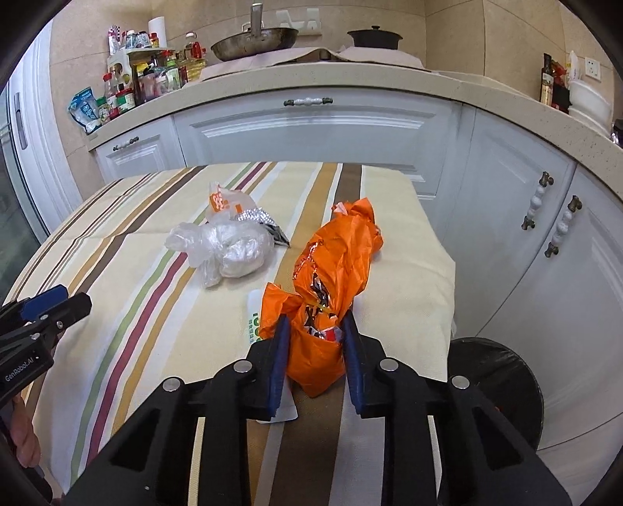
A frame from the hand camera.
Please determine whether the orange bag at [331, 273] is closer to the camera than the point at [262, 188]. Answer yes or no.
Yes.
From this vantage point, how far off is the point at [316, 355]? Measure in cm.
10.3 centimetres.
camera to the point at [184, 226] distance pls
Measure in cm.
16.2 centimetres.
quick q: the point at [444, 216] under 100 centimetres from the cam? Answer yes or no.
Yes.
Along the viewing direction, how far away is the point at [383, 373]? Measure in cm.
7.4 centimetres.
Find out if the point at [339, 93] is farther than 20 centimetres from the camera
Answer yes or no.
Yes.
